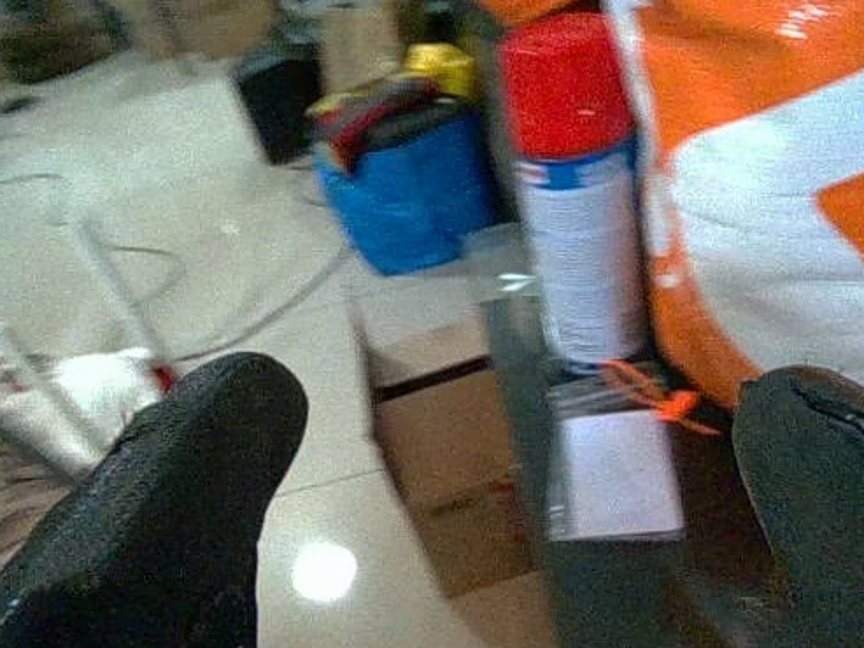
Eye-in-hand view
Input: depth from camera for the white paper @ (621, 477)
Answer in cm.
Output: 38.5 cm.
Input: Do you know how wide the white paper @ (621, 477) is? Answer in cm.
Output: 5.6 cm.
